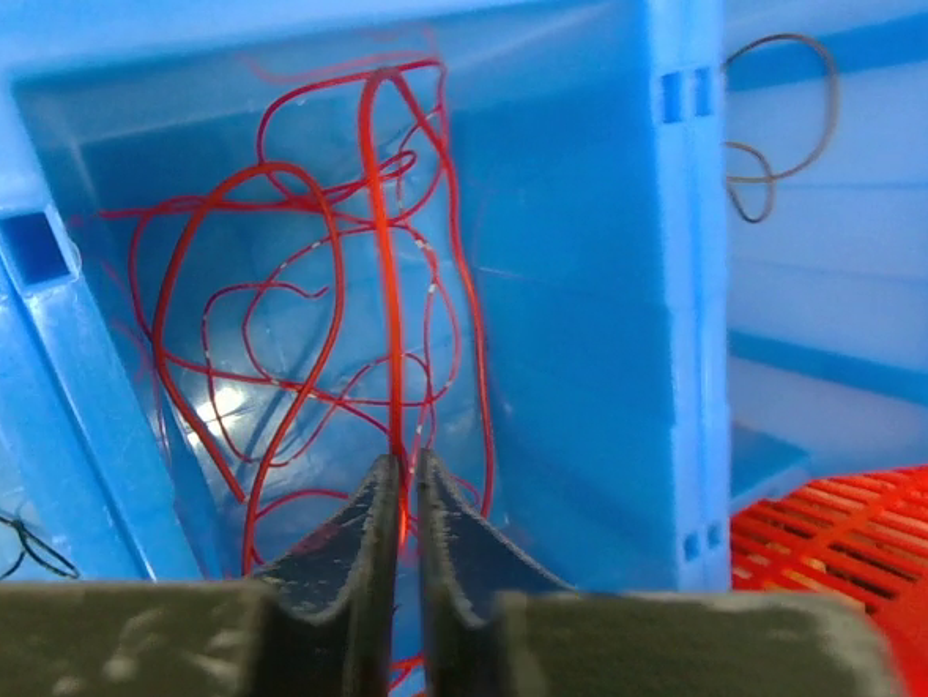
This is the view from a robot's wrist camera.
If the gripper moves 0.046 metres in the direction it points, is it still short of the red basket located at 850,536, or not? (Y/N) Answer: Y.
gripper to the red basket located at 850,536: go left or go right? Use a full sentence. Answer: For alignment with the red basket located at 850,536, the direction of travel is right.
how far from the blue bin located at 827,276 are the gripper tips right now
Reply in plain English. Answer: Straight-line range from the fingertips to the blue bin located at 827,276: 0.241 metres.
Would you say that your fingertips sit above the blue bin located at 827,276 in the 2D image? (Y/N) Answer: N.
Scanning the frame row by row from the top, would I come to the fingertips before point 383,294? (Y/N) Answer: N.
